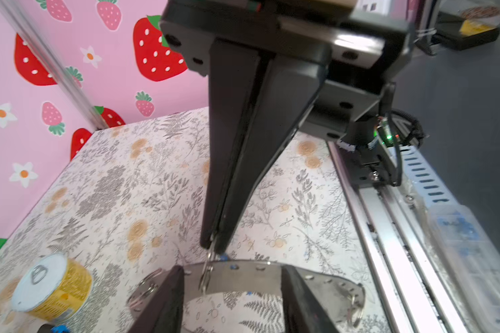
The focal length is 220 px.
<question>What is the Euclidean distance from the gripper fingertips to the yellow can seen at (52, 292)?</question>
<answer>about 13.8 inches</answer>
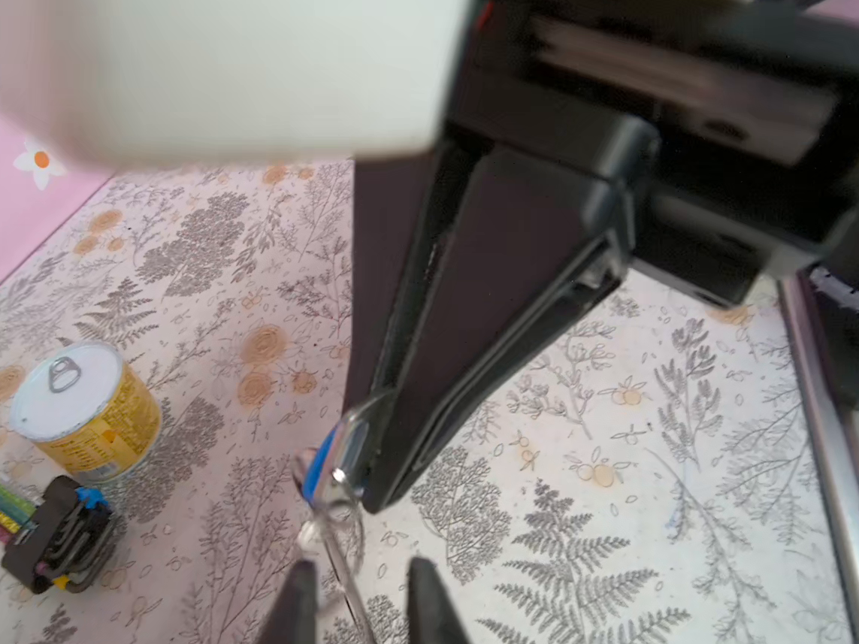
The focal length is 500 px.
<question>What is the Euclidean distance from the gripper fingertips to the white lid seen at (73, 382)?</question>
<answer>about 12.6 inches</answer>
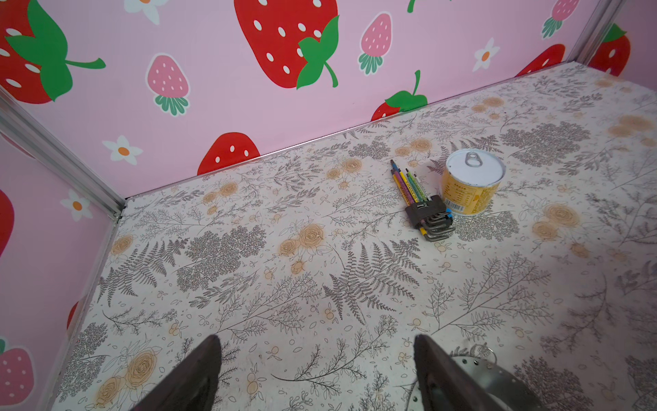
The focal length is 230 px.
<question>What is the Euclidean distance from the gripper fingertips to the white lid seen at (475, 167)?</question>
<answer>about 13.6 inches</answer>
